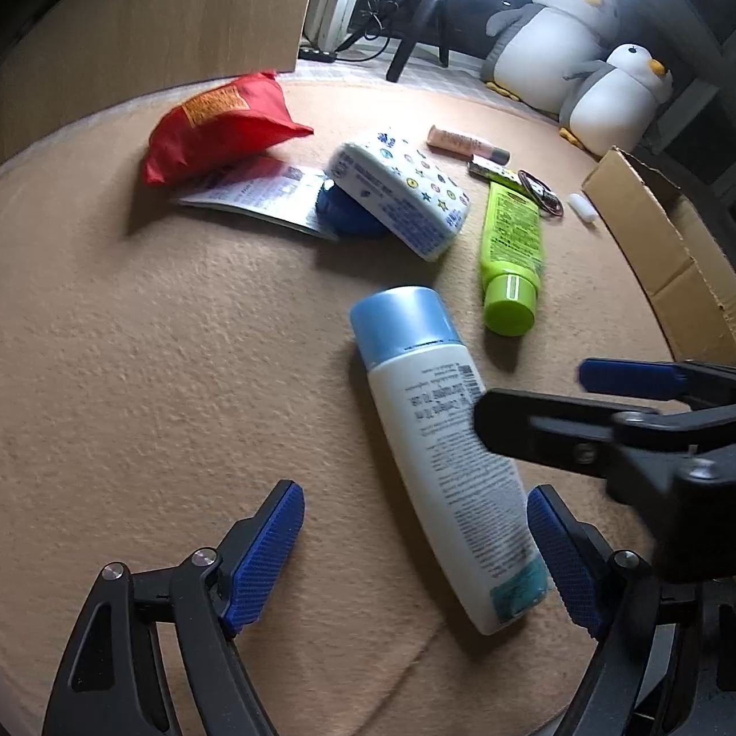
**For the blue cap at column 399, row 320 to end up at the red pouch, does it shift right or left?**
Left.

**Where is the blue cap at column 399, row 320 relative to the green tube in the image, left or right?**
Left.

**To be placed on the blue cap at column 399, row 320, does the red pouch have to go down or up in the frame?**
Down.

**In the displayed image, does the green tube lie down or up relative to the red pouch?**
Down.

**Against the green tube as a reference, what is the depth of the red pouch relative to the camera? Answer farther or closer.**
Closer.

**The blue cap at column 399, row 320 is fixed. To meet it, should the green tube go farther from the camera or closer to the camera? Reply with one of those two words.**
Closer.

